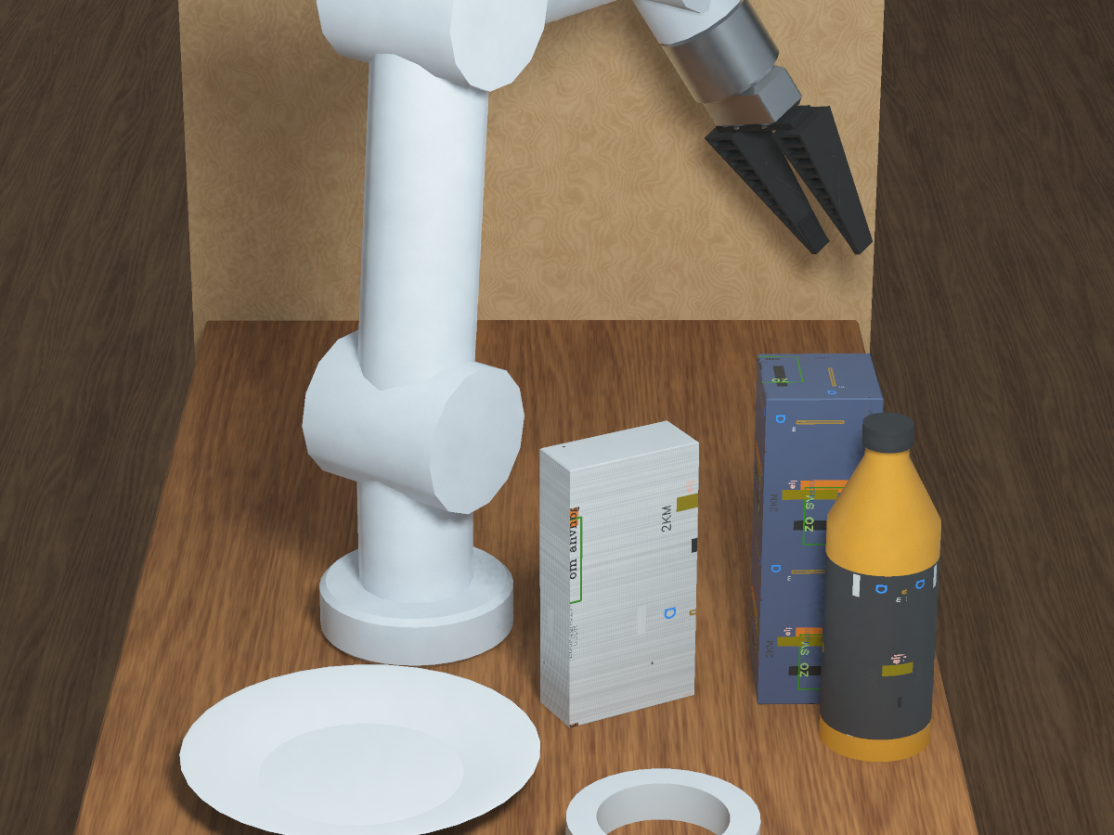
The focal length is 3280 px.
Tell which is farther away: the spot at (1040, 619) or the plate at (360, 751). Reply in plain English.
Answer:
That would be the spot at (1040, 619).
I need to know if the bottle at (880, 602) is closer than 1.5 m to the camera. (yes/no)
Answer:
No.
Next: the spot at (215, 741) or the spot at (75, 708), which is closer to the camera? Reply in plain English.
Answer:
The spot at (215, 741).
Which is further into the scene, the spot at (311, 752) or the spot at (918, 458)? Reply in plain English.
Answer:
The farther one is the spot at (918, 458).
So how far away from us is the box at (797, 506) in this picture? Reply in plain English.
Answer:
I'd estimate 1.98 m.
